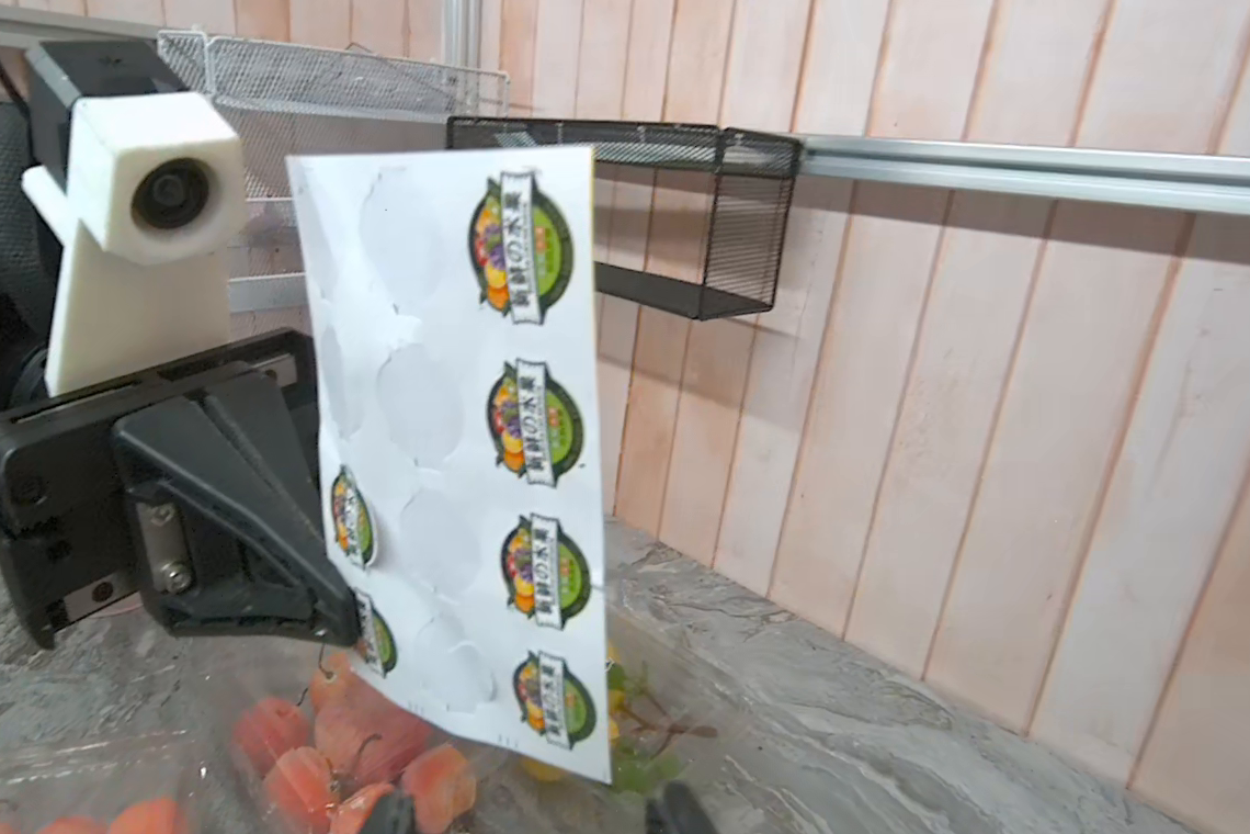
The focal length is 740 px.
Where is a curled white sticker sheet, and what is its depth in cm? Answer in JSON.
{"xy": [446, 243], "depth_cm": 13.5}
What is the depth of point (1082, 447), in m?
0.52
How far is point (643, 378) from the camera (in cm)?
80.1
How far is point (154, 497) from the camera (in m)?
0.20
